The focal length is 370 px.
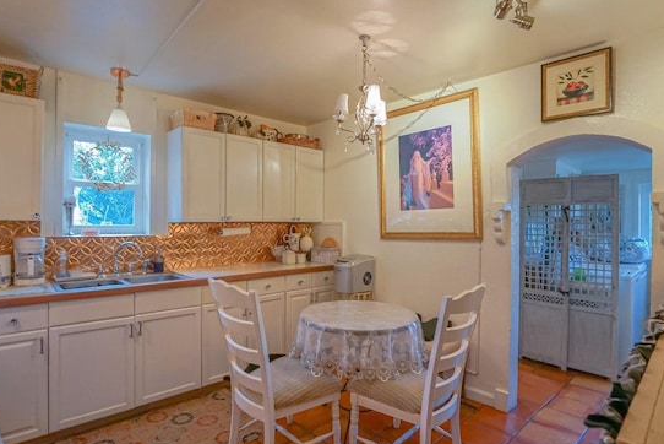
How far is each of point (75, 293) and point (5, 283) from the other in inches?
22.7

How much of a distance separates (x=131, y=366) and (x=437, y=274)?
2369 millimetres

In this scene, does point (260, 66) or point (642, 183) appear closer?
point (260, 66)

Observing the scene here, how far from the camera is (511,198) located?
265 cm

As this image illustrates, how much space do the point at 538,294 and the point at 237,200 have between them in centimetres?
313

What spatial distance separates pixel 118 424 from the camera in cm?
243

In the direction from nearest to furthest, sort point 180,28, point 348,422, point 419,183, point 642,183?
point 180,28 < point 348,422 < point 419,183 < point 642,183

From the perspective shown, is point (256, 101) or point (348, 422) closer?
point (348, 422)

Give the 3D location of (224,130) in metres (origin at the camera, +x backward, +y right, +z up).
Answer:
(-3.34, -0.98, 0.83)

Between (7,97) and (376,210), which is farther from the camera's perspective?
(376,210)

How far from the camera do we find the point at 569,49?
2289mm

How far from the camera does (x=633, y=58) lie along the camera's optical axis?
2116 mm

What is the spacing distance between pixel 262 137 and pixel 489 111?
2.08m

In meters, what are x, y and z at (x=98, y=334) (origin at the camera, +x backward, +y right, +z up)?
(-2.36, -1.50, -0.72)

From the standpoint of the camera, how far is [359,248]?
145 inches

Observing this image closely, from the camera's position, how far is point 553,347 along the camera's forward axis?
11.5ft

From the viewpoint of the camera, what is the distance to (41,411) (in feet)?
7.11

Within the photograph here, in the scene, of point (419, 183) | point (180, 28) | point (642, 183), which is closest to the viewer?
point (180, 28)

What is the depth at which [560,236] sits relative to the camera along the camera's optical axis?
3.59 m

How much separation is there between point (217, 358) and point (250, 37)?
91.8 inches

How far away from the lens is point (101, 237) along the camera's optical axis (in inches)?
115

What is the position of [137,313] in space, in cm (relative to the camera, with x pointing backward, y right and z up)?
(-251, -133, -62)

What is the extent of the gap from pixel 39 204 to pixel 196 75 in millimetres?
1395
